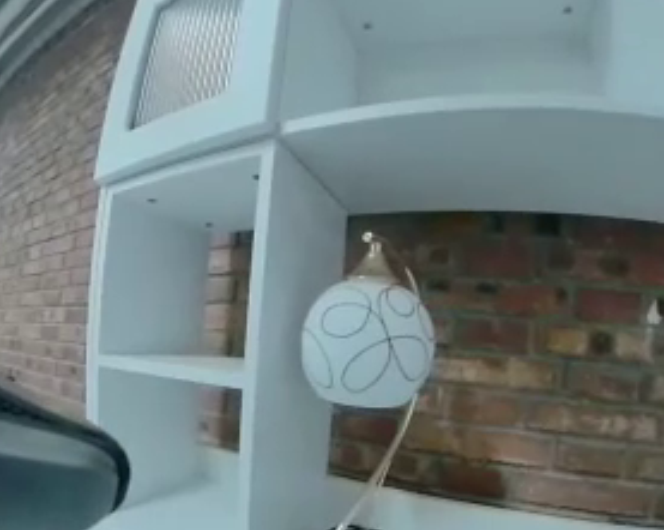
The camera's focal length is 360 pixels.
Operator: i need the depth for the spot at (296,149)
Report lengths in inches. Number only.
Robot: 16.1
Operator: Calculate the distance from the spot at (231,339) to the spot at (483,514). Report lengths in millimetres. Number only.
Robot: 564
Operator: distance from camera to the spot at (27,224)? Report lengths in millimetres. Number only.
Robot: 1203
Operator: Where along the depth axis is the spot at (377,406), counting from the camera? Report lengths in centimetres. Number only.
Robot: 30.4
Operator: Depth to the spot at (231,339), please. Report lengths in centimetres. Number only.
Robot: 71.8
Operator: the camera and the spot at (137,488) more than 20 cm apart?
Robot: yes
